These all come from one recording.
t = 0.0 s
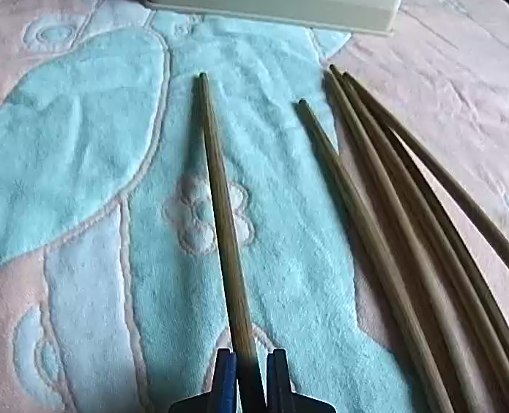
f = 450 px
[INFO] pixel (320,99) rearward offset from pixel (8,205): 3 inches
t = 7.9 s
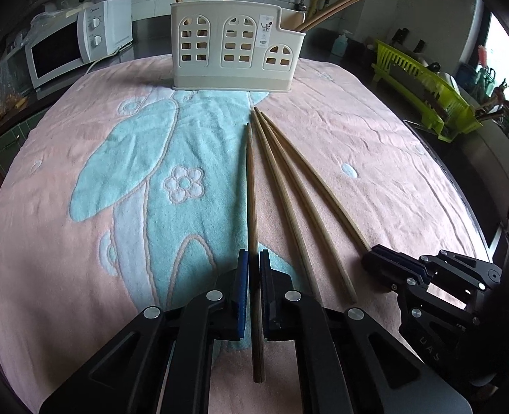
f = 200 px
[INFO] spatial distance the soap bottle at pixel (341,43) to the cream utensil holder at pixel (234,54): 35 inches
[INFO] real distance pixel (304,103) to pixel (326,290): 11 inches
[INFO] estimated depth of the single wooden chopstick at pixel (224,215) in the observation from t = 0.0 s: 7 inches
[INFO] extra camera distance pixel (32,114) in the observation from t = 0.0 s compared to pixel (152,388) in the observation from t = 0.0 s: 3 inches
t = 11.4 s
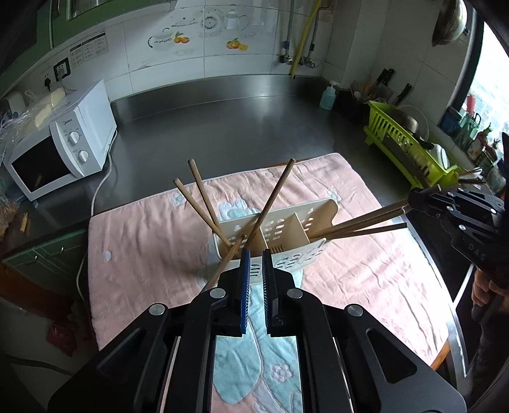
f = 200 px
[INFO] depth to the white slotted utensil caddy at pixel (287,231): 13 inches
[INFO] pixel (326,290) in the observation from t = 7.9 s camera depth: 5 inches
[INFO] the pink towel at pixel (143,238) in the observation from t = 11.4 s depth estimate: 15 inches
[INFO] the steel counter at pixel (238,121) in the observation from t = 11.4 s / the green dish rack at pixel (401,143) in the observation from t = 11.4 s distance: 25 inches
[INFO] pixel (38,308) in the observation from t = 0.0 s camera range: 6 inches
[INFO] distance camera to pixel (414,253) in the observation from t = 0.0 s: 7 inches
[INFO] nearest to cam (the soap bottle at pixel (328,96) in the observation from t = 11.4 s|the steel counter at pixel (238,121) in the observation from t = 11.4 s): The steel counter
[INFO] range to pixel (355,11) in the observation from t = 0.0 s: 12 inches
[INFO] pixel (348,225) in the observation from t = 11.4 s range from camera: 11 inches
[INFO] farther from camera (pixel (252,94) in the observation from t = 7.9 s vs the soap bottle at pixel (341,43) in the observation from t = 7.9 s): The soap bottle at pixel (341,43) in the observation from t = 7.9 s
